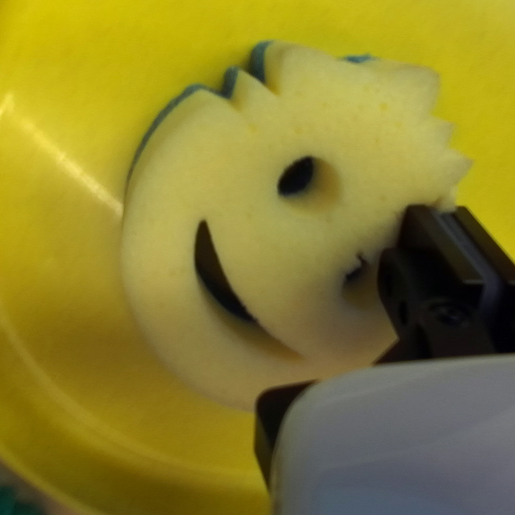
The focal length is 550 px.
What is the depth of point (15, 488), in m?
0.220
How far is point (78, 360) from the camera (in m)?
0.198
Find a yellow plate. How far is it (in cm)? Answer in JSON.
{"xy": [59, 46], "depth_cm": 15.9}
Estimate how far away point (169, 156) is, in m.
0.151
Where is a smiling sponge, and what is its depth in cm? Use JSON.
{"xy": [288, 160], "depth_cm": 14.9}
